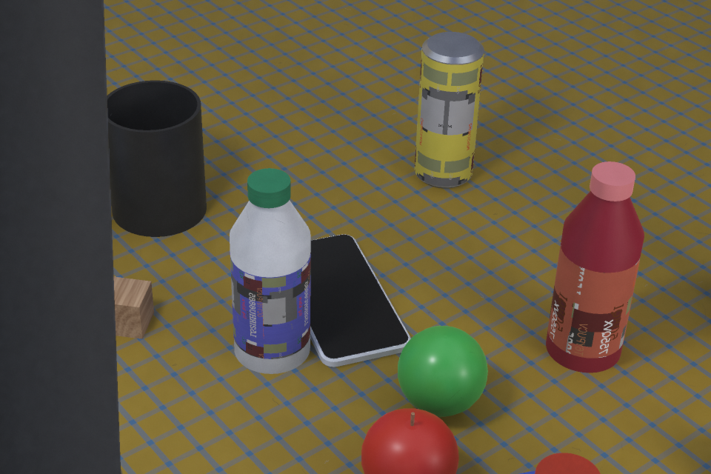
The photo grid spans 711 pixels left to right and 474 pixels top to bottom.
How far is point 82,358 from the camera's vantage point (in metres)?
0.507

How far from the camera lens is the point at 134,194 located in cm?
107.1

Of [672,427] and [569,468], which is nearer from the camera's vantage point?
[569,468]

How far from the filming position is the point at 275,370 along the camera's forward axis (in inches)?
37.90

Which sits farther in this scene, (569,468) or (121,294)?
(121,294)

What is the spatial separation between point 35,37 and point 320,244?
65.4 centimetres

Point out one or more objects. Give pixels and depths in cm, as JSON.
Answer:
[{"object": "mug", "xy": [156, 158], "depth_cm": 104.8}, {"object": "bottle", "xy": [270, 277], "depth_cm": 90.8}]

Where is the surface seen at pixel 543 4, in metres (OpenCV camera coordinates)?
(0.213, -0.263, 1.458)

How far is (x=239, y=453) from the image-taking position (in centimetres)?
89.9

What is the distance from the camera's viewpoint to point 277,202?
88.8 cm

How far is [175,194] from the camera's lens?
1.075m

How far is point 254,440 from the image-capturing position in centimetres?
91.0

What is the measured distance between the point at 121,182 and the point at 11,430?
0.581m

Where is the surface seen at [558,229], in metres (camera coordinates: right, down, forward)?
(0.175, -0.006, 1.117)

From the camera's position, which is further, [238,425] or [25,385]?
[238,425]

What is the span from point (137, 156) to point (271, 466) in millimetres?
298

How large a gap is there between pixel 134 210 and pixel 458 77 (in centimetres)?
29.4

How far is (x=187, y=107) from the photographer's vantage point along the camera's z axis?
1098 mm
